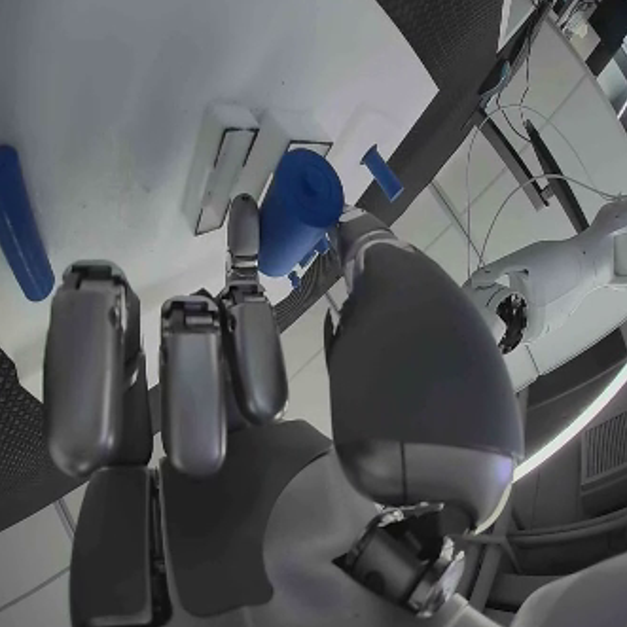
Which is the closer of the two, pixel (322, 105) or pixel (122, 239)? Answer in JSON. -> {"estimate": "pixel (122, 239)"}
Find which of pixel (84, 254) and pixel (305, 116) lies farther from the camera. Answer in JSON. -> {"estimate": "pixel (305, 116)"}
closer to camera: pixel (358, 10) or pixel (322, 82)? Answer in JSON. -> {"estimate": "pixel (358, 10)"}
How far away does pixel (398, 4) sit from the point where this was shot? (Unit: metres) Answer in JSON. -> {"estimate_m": 0.099}
